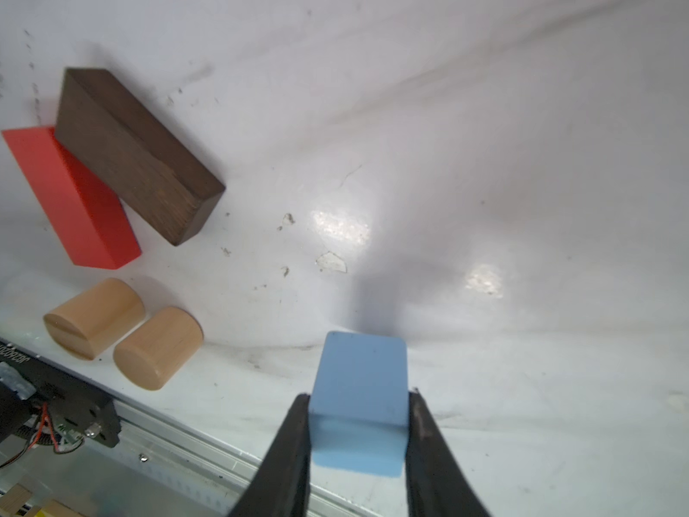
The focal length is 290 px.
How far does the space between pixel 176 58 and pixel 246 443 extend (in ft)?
0.74

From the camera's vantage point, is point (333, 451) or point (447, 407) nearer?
point (333, 451)

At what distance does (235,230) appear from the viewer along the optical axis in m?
0.13

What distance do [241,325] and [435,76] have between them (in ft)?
0.46

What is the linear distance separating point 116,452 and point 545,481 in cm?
36.9

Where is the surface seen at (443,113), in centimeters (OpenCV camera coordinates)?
(3.0, -4.1, 8.4)

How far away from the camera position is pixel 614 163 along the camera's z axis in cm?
7.7

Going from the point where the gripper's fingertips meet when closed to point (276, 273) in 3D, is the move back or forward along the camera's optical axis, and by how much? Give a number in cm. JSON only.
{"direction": "forward", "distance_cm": 3.7}

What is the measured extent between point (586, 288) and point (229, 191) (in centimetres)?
13.7

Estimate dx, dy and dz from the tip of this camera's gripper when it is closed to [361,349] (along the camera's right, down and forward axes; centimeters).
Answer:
(0.3, -1.7, 0.7)

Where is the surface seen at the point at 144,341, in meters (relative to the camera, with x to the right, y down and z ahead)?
(-0.098, 0.038, 0.148)

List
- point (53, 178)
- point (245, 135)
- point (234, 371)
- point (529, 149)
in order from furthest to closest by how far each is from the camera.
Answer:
point (234, 371)
point (53, 178)
point (245, 135)
point (529, 149)

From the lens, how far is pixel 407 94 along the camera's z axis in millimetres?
84

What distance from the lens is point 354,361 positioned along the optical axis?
0.10 metres

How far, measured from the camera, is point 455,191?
93mm

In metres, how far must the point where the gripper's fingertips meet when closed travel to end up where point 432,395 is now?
0.06

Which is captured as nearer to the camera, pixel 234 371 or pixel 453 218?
pixel 453 218

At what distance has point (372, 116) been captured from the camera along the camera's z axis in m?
0.09

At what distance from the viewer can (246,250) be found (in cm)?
13.3

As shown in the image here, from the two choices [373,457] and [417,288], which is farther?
[417,288]

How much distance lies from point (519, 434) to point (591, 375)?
0.04 m

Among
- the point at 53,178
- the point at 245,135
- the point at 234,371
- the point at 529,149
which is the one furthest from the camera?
the point at 234,371

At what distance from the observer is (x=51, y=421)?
0.880 feet

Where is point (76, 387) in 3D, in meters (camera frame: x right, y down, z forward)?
(-0.215, 0.097, 0.247)

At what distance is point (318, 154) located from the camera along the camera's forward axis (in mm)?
101

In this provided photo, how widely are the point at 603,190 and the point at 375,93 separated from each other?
7.2 cm

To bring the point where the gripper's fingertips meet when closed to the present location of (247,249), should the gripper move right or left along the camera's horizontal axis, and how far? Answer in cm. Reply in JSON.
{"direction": "left", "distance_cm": 4.6}
